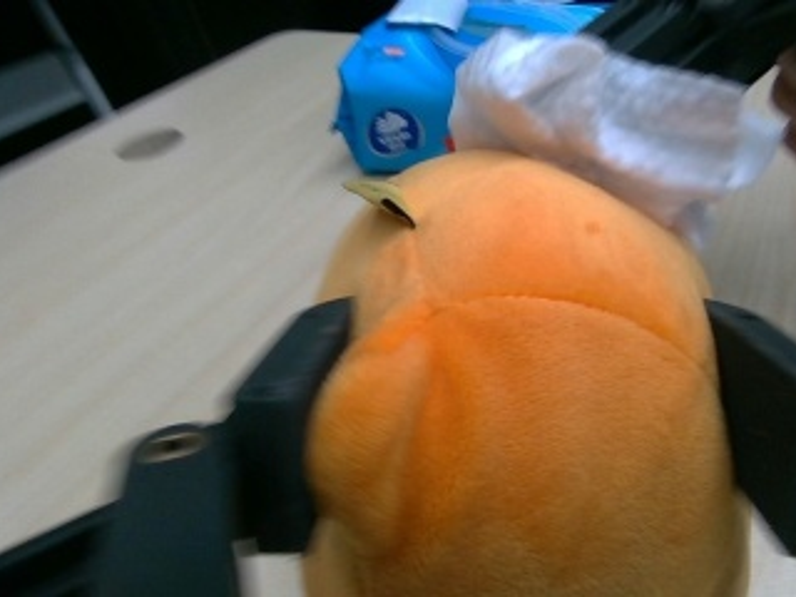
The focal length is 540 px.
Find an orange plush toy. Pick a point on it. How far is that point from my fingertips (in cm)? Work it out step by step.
Where the fingertips would meet: at (520, 334), depth ≈ 11.4 cm
Orange plush toy: at (521, 374), depth ≈ 7.2 cm
Forward = object depth - fingertip depth = 7.2 - 11.4 = -4.2 cm
Right of the fingertips ≈ -0.3 cm
Down from the fingertips ≈ 0.3 cm
Total distance = √(forward² + right² + down²) = √((-4.2)² + (-0.3)² + 0.3²) = 4.2 cm
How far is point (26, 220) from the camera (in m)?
0.354
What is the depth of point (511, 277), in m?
0.077
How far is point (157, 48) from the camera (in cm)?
154.4
